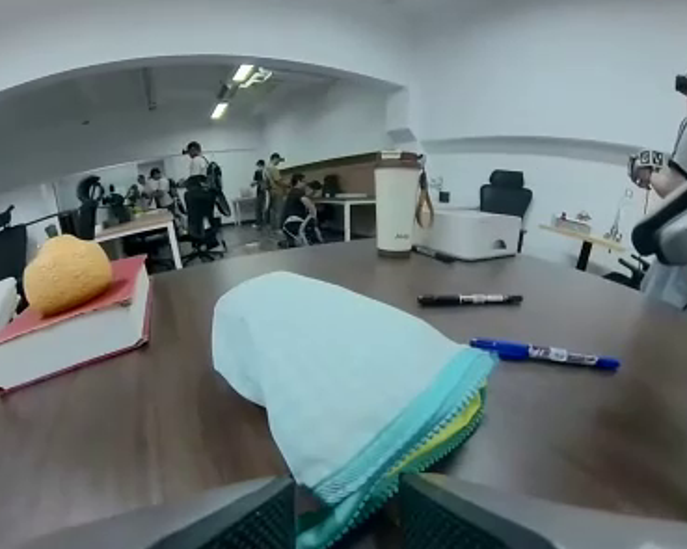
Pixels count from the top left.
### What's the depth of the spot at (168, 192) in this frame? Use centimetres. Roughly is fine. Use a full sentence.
The spot at (168, 192) is at a depth of 384cm.

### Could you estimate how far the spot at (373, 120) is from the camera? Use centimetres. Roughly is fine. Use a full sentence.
Relative to the camera, the spot at (373, 120) sits at a depth of 387cm.

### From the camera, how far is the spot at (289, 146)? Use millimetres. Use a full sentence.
The distance from the camera to the spot at (289, 146) is 5616mm.

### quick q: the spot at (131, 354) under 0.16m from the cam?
no

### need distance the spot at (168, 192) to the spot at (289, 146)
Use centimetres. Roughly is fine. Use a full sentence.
Taking depth into account, the spot at (168, 192) and the spot at (289, 146) are 266cm apart.

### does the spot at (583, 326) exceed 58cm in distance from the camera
no

